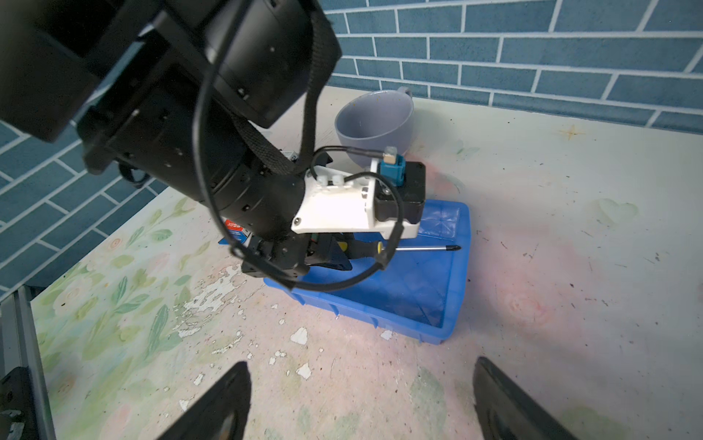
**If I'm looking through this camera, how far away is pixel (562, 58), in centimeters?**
36.5 cm.

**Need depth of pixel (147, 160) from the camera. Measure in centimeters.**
11.7 cm.

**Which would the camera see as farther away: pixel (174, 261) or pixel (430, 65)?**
Pixel (430, 65).

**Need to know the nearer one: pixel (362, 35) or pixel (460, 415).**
Pixel (460, 415).

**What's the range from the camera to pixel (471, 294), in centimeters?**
27.1 cm.

